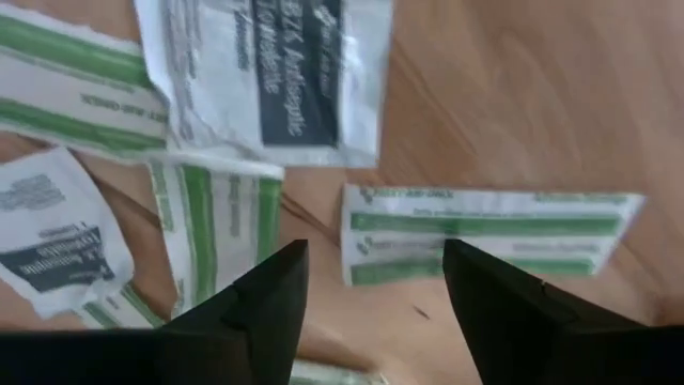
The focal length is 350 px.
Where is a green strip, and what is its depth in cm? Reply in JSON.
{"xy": [486, 229], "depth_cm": 11.4}
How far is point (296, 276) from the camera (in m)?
0.087
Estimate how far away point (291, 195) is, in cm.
10.5
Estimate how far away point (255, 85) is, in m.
0.086
